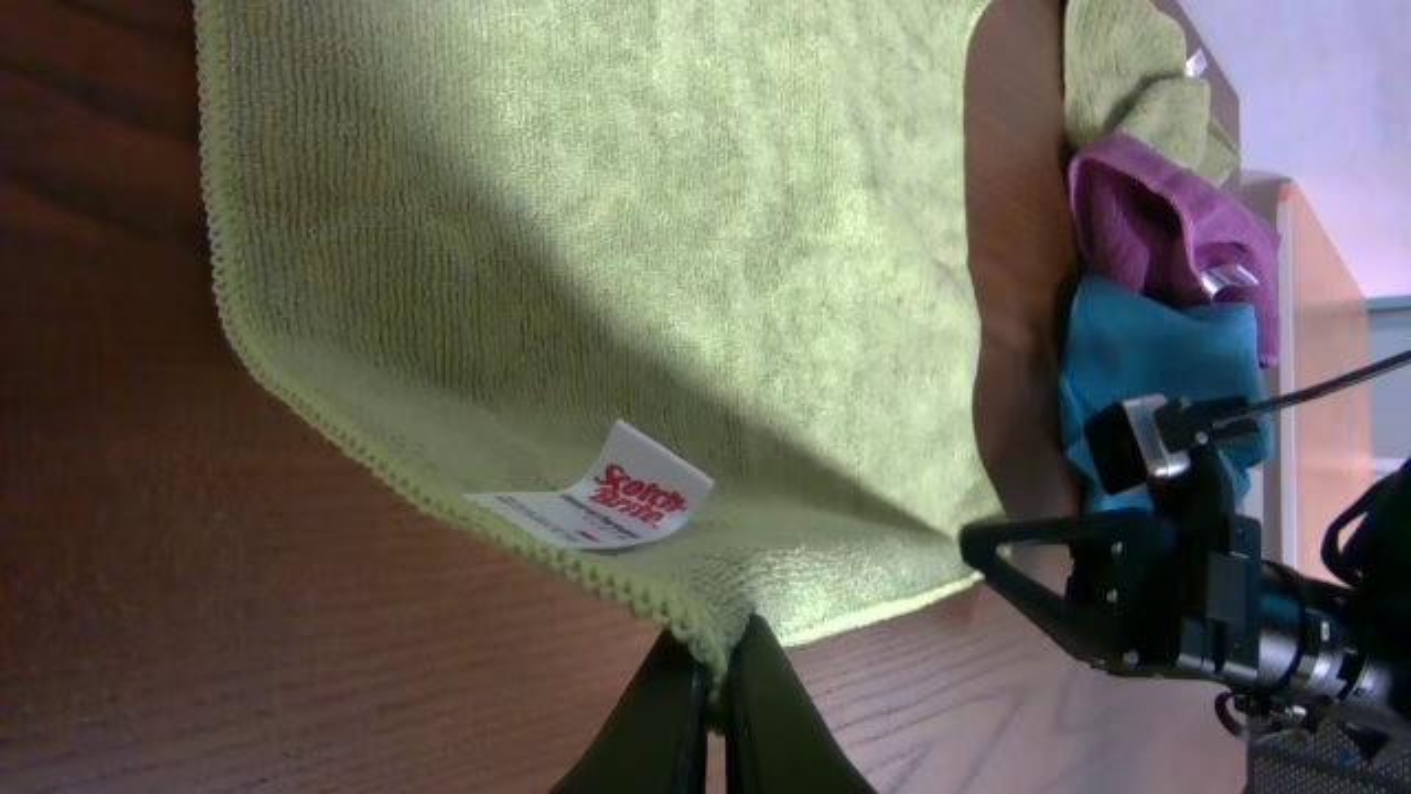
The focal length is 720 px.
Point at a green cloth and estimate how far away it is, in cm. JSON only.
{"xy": [585, 210], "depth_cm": 19.0}
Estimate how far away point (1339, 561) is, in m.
0.302
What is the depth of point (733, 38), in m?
0.228
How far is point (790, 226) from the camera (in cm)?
24.7
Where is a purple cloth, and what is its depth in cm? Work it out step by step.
Pixel: (1162, 223)
Edges: (1070, 181), (1275, 294)
Apparent size = sqrt((1275 - 1070)**2 + (294 - 181)**2) = 234 px
Physical size ~ 13.4 cm
Depth = focal length * physical size / apparent size = 720 * 13.4 / 234 = 41.2 cm
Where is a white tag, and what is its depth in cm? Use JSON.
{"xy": [565, 514], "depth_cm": 11.2}
